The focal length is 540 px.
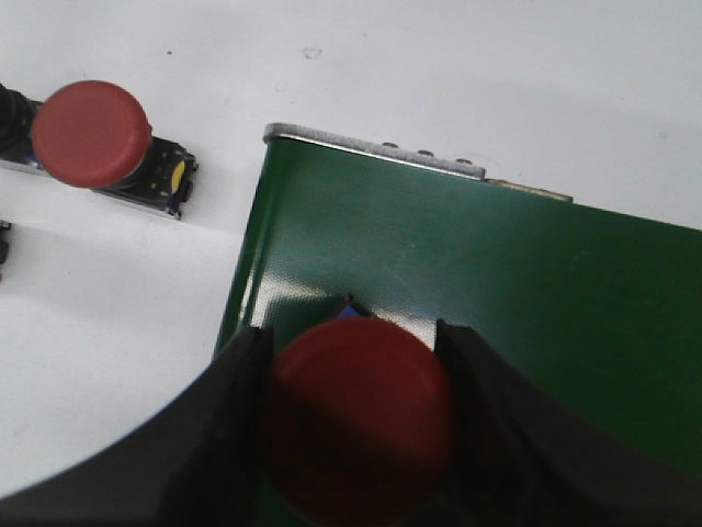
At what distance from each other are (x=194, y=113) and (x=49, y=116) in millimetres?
86

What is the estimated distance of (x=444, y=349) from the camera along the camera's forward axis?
11.9 cm

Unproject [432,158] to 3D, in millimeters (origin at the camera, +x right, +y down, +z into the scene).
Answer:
(29, -29, 194)

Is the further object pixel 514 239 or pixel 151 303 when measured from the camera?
pixel 151 303

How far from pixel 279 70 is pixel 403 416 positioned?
0.212 meters

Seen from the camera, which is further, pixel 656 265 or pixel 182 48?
pixel 182 48

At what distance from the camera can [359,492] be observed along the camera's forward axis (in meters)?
0.101

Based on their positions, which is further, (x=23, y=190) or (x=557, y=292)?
(x=23, y=190)

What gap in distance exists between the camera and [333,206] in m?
0.190

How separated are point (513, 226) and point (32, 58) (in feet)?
0.798

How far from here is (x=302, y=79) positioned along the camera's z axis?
0.272m

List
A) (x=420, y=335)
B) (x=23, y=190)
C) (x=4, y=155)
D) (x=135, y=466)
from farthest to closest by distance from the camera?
(x=23, y=190) → (x=4, y=155) → (x=420, y=335) → (x=135, y=466)

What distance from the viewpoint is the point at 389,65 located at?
10.82 inches

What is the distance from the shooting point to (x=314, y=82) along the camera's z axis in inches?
10.69

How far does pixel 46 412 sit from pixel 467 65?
0.848 feet

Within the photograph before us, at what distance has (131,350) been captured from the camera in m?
0.247

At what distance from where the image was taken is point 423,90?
0.897 feet

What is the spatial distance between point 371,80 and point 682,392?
0.622 ft

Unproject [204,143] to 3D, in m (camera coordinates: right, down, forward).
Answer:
(-0.072, -0.047, 0.264)

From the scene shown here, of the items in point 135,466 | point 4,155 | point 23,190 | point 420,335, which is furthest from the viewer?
point 23,190

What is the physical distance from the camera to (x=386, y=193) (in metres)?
0.192

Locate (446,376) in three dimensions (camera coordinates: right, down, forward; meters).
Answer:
(0.020, 0.028, 0.112)

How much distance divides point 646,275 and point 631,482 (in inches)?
5.73
